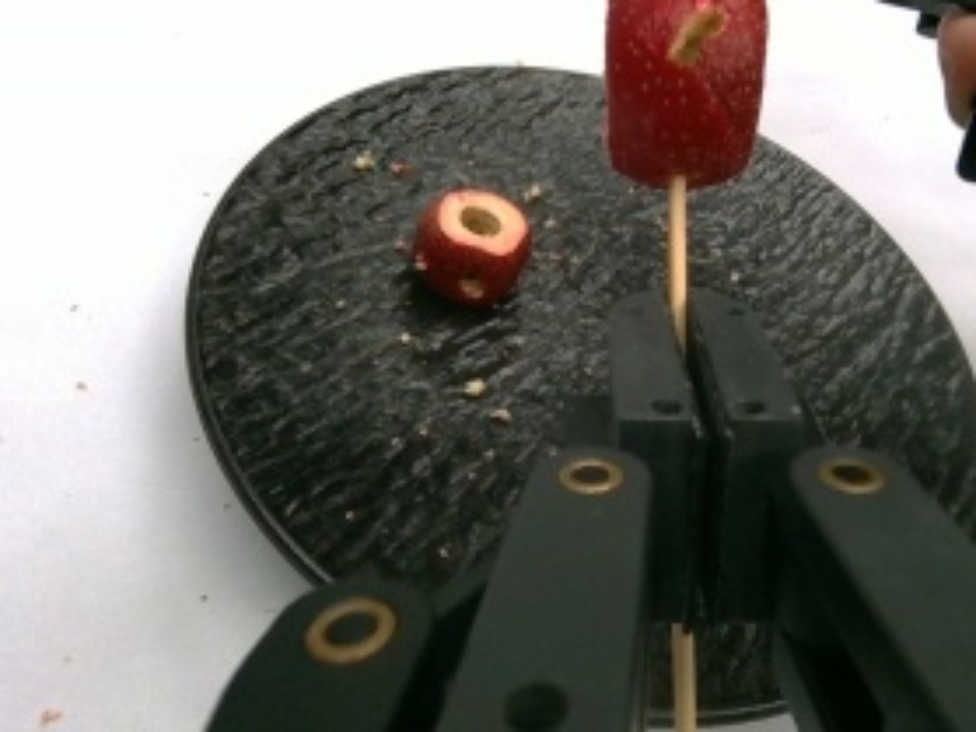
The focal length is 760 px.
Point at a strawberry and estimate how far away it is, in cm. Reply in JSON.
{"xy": [687, 12], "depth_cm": 8.3}
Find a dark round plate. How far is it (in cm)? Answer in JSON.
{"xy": [372, 460], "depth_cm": 16.0}
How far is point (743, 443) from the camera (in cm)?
6.9
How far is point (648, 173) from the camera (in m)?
0.092
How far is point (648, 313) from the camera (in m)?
0.092
